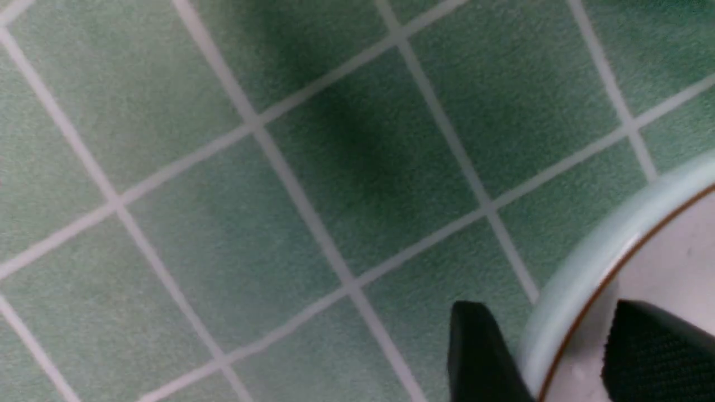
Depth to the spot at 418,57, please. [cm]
about 12.1 centimetres
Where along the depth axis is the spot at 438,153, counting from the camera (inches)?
about 4.9 inches
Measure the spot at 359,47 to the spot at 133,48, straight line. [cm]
about 5.2 centimetres
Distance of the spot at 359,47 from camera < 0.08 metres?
no
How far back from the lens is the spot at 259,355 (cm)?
about 13.3 centimetres
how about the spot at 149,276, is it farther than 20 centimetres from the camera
no
